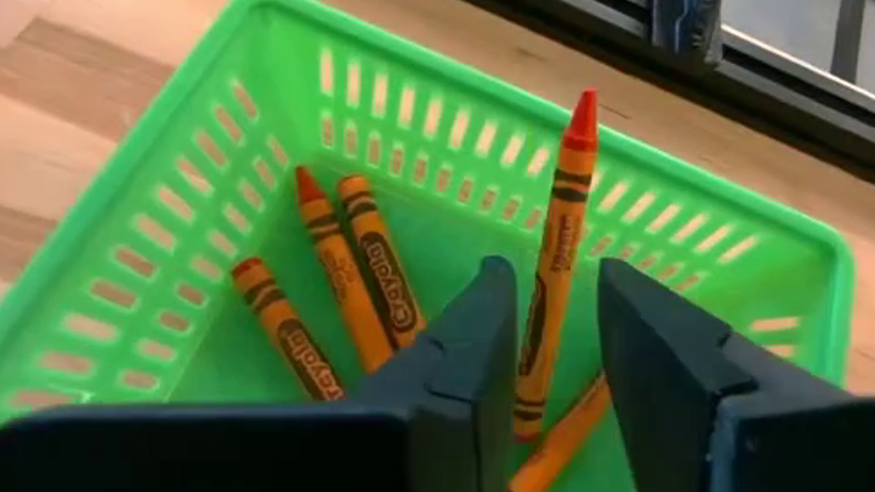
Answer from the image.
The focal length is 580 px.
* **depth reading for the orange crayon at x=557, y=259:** 0.115 m
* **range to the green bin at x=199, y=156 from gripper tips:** 0.083 m
